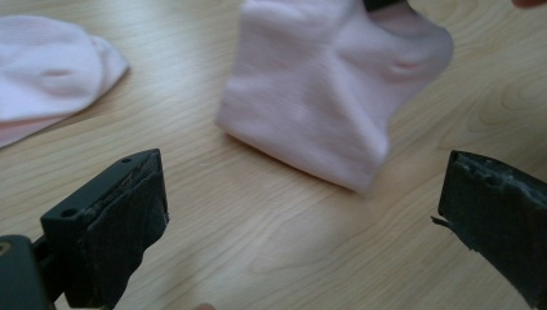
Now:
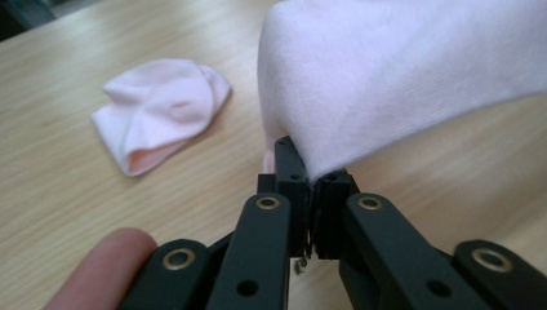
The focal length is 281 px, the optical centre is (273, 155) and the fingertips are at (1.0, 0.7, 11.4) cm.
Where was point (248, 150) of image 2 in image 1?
[140, 135]
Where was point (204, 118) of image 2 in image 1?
[88, 93]
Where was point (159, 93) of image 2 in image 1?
[27, 56]
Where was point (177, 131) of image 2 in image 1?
[48, 104]
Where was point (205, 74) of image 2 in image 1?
[97, 45]
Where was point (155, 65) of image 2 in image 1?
[26, 21]
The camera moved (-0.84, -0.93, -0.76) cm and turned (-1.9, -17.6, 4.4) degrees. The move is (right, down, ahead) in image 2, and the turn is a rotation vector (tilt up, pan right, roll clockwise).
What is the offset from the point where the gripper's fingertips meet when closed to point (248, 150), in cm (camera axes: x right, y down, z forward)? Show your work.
In image 1: (140, 135)
Lens distortion: small
With the camera's turn undone = (140, 135) rotated by (1.9, 17.6, -4.4) degrees = (233, 134)
Parallax in y = 134 - 150 = -16 px
Pixels from centre = 134 - 155 = -21 px
Depth = (focal length * move down - pixels from centre * move ahead) / parallax = (281 * (-0.93) - (-21) * (-0.76)) / (-16) = (-261.33 - 15.96) / (-16) = -277.29 / (-16) = 17.3 cm
Right of the camera = (x - centre x) * depth / focal length = (248 - 273) * 17.3 / 281 = -1.5 cm
Down from the camera = (y - centre y) * depth / focal length = (150 - 155) * 17.3 / 281 = -0.3 cm
From the fingertips = (right, down, depth) - fingertips = (-1.5, -0.3, 17.3) - (1.0, 0.7, 11.4) = (-2.5, -1.0, 5.9) cm
Is that point where the fingertips would close? no
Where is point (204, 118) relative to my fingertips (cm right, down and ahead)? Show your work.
In image 1: (88, 93)
Lens distortion: small
With the camera's turn undone = (88, 93) rotated by (1.9, 17.6, -4.4) degrees = (189, 102)
Parallax in y = 102 - 118 = -16 px
Pixels from centre = 102 - 155 = -53 px
Depth = (focal length * move down - pixels from centre * move ahead) / parallax = (281 * (-0.93) - (-53) * (-0.76)) / (-16) = (-261.33 - 40.28) / (-16) = -301.61 / (-16) = 18.9 cm
Right of the camera = (x - centre x) * depth / focal length = (204 - 273) * 18.9 / 281 = -4.6 cm
Down from the camera = (y - centre y) * depth / focal length = (118 - 155) * 18.9 / 281 = -2.5 cm
From the fingertips = (right, down, depth) - fingertips = (-4.6, -2.5, 18.9) - (1.0, 0.7, 11.4) = (-5.6, -3.2, 7.5) cm
Is that point where the fingertips would close? no
